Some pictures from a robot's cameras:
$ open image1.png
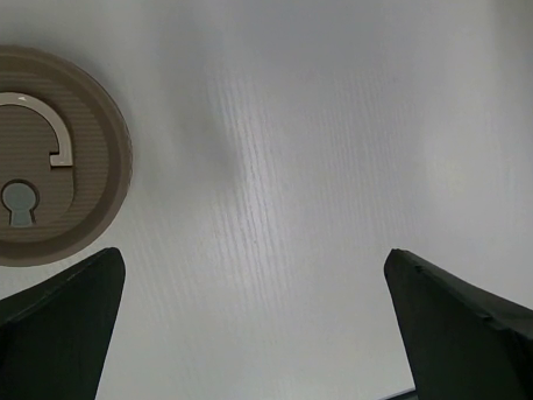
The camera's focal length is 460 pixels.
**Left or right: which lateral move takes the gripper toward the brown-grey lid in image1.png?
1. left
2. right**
1

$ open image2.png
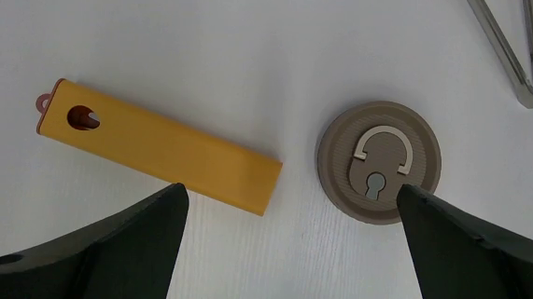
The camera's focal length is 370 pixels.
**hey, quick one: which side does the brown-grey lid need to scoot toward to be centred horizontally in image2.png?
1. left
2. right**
1

